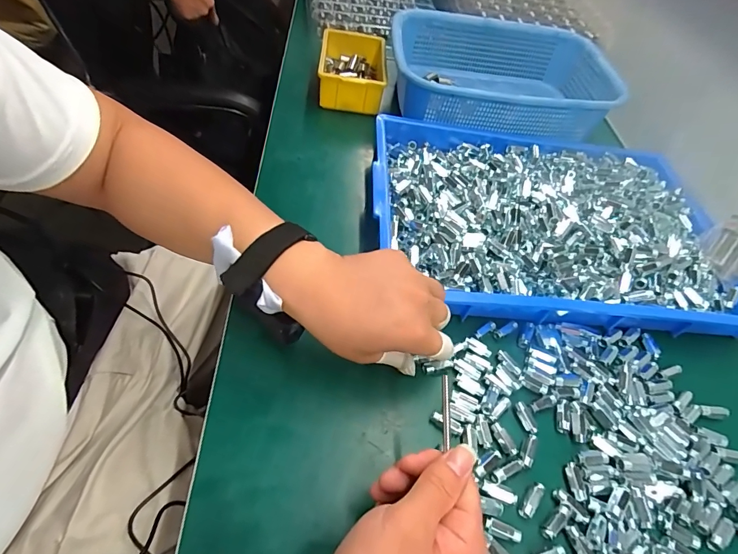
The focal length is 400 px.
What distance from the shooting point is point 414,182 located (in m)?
0.463

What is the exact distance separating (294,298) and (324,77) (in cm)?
39.7

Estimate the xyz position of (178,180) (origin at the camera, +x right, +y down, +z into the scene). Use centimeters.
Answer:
(-15.6, -8.0, 32.5)

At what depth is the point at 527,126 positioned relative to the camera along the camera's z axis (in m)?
0.599

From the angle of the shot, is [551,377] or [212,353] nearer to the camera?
[551,377]

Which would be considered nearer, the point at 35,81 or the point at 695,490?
the point at 35,81

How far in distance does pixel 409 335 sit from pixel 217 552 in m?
0.195

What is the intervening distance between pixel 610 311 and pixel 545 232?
103 mm

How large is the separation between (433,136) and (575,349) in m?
0.328

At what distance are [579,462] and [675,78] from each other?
654 mm

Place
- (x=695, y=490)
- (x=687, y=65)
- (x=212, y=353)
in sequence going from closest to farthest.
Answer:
1. (x=695, y=490)
2. (x=212, y=353)
3. (x=687, y=65)

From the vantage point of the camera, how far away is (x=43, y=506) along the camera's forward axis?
35.5cm

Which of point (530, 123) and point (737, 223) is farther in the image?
point (530, 123)

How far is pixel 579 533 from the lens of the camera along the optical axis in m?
0.301

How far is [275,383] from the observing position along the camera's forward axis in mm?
340

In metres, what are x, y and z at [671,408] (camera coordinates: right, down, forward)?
(0.287, 0.126, 0.376)

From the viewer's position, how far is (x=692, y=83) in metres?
0.617

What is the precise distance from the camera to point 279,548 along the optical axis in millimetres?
274

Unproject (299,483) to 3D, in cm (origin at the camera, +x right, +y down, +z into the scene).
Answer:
(-5.3, 15.7, 30.0)

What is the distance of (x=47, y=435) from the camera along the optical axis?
0.332 m

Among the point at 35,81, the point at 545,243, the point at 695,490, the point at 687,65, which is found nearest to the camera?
the point at 35,81

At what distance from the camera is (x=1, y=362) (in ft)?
0.981

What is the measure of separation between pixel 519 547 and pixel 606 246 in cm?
31.2
